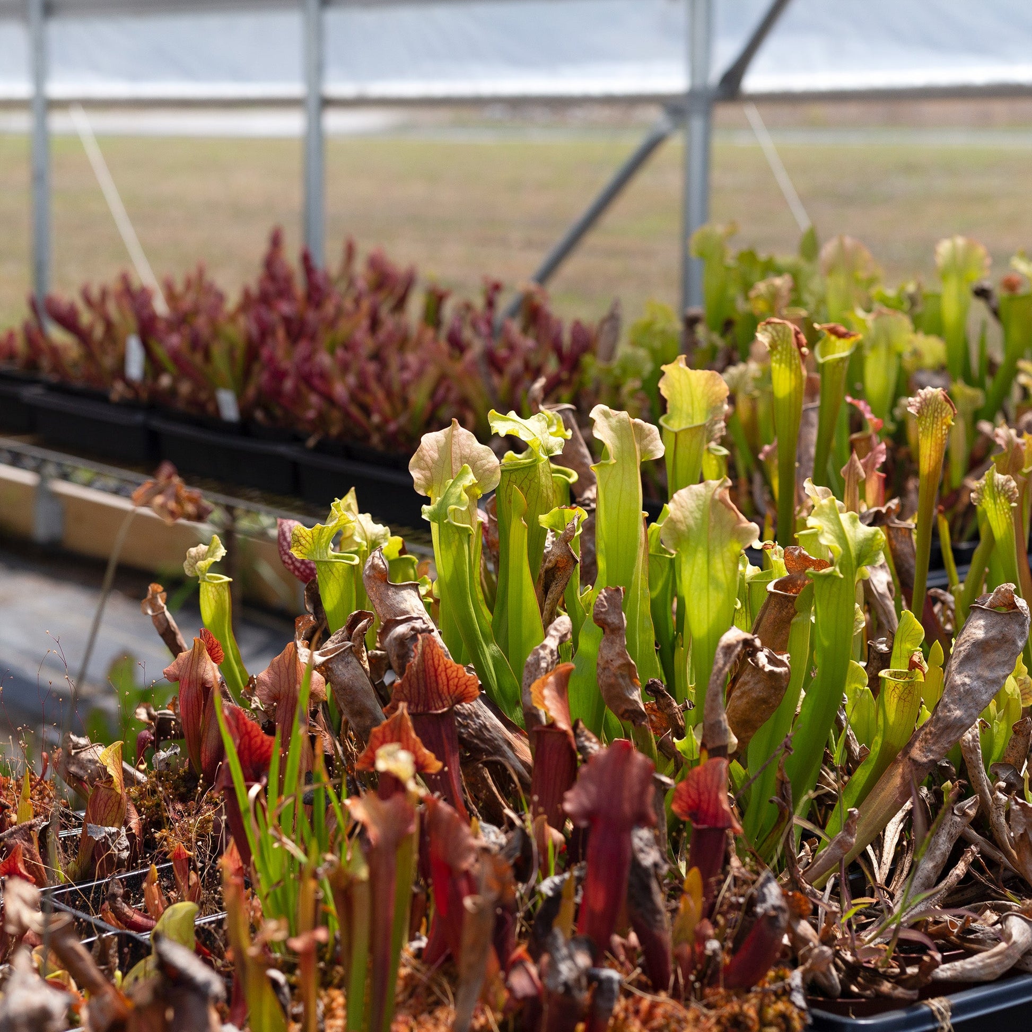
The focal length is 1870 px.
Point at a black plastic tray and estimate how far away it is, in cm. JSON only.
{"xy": [226, 455], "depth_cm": 344.4}
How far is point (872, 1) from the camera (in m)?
3.664
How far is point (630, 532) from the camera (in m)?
2.074
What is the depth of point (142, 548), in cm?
413.1
